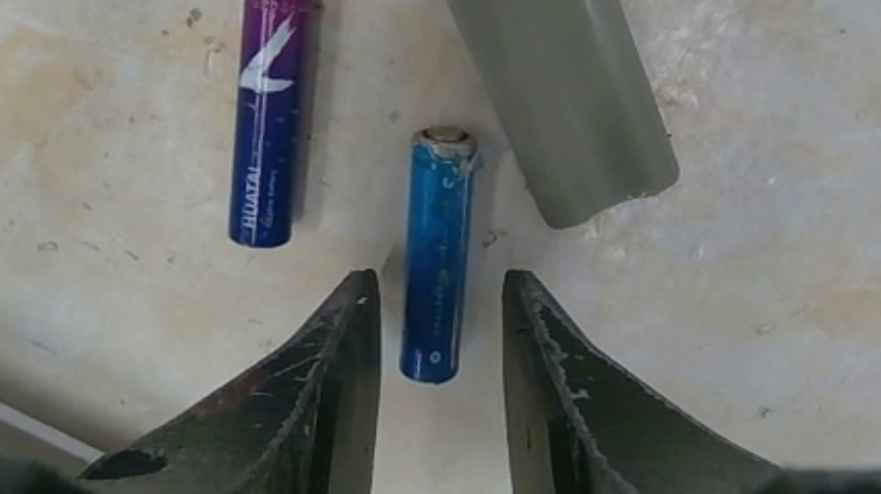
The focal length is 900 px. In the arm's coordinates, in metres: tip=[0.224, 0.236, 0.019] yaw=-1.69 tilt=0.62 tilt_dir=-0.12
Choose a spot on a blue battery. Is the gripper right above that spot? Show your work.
Blue battery: pixel (443, 149)
Where the gripper would land: (442, 288)
Error right in the image ≈ 0.000 m
Error up in the image ≈ 0.025 m
Image right, in the arm's axes = (cos(yaw), sin(yaw)) = (cos(-1.69), sin(-1.69)) = (-0.119, -0.993)
Image up, in the arm's axes = (-sin(yaw), cos(yaw)) = (0.993, -0.119)
Move = error right · image right + error up · image up = 0.000 · (-0.119, -0.993) + 0.025 · (0.993, -0.119) = (0.025, -0.003) m
Target = tip + move = (0.224, 0.236) + (0.025, -0.003) = (0.249, 0.233) m
Distance to move = √(0.025² + (-0.003)²) = 0.025 m
Lined up (within 0.02 m)? 0.025 ≥ 0.02, so no
